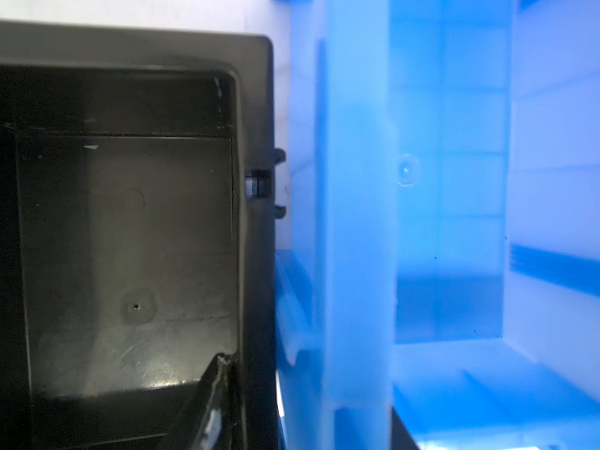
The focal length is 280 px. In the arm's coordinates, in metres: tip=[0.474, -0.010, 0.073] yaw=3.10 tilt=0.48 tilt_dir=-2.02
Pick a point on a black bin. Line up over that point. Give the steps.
Black bin: pixel (65, 210)
Going straight down, the gripper lands at: (270, 363)
Offset right in the picture: about -0.088 m
Offset up in the picture: about 0.046 m
Picture right, in the arm's axes = (cos(yaw), sin(yaw)) = (cos(3.10), sin(3.10)) = (-0.999, 0.042)
Picture up, in the arm's axes = (-sin(yaw), cos(yaw)) = (-0.042, -0.999)
Move = offset right * picture right + offset up * picture up = -0.088 * (-0.999, 0.042) + 0.046 * (-0.042, -0.999) = (0.086, -0.050) m
Target = tip + move = (0.474, -0.010) + (0.086, -0.050) = (0.560, -0.060) m
Distance to move = sqrt(0.086^2 + (-0.050)^2) = 0.099 m
Lined up before the move (within 0.02 m)? 0.099 >= 0.02, so no
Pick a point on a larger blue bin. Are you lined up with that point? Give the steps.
Larger blue bin: pixel (473, 103)
Going straight down, the gripper lands at: (270, 363)
Offset right in the picture: about 0.124 m
Offset up in the picture: about 0.101 m
Picture right, in the arm's axes = (cos(yaw), sin(yaw)) = (cos(3.10), sin(3.10)) = (-0.999, 0.042)
Picture up, in the arm's axes = (-sin(yaw), cos(yaw)) = (-0.042, -0.999)
Move = offset right * picture right + offset up * picture up = 0.124 * (-0.999, 0.042) + 0.101 * (-0.042, -0.999) = (-0.128, -0.096) m
Target = tip + move = (0.474, -0.010) + (-0.128, -0.096) = (0.346, -0.106) m
Distance to move = sqrt((-0.128)^2 + (-0.096)^2) = 0.160 m
Lined up (within 0.02 m)? 0.160 >= 0.02, so no
